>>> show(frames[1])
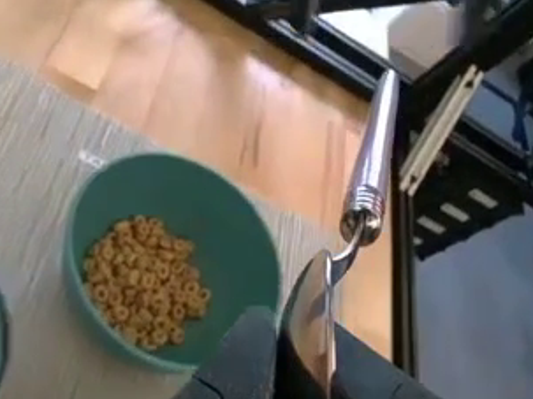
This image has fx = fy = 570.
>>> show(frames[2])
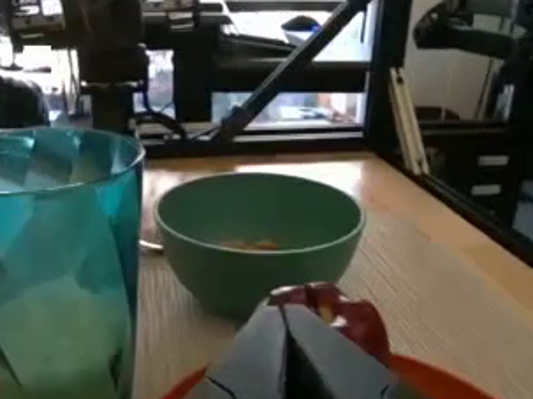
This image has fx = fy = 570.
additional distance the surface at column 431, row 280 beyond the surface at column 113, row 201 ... 264 millimetres.
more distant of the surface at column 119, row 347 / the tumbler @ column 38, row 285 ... The surface at column 119, row 347.
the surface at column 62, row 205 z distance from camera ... 194 millimetres.
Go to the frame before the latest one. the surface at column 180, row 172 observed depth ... 399 millimetres.
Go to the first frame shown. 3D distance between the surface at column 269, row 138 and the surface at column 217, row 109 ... 61 millimetres.
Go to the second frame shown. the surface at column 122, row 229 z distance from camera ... 218 millimetres.
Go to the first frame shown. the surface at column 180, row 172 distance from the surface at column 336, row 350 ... 326 millimetres.
